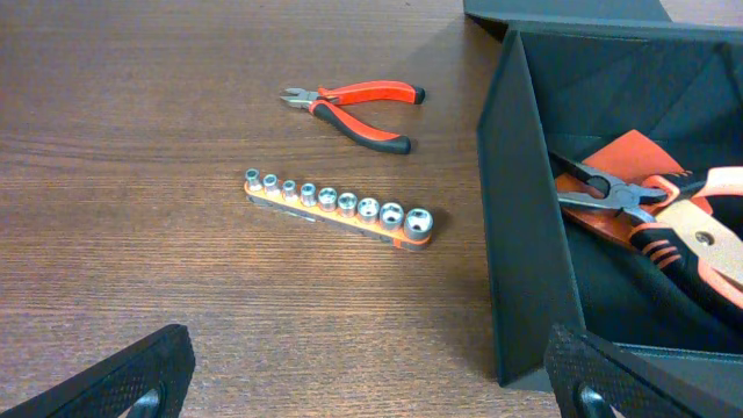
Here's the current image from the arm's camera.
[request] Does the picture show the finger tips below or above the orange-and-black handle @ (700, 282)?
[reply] In the picture, the finger tips are below the orange-and-black handle @ (700, 282).
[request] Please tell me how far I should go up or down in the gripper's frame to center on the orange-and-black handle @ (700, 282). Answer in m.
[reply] It's 0.049m down in the gripper's frame.
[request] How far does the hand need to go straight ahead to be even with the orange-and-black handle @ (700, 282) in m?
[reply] 0.090m along the approach axis.
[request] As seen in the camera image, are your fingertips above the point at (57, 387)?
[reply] Yes.
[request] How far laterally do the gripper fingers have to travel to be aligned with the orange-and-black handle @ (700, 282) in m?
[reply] It's 0.174m to the right.
